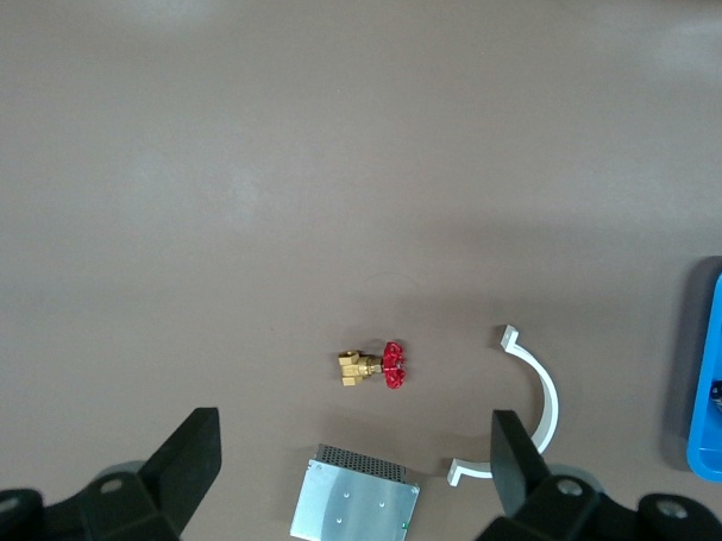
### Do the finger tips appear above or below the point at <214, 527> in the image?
Above.

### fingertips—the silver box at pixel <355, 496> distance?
41.4cm.

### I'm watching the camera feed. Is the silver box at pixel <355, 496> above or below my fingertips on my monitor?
Below.

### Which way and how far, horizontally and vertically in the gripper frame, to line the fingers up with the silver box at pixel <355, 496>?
Left by 2.4cm, down by 23.7cm.

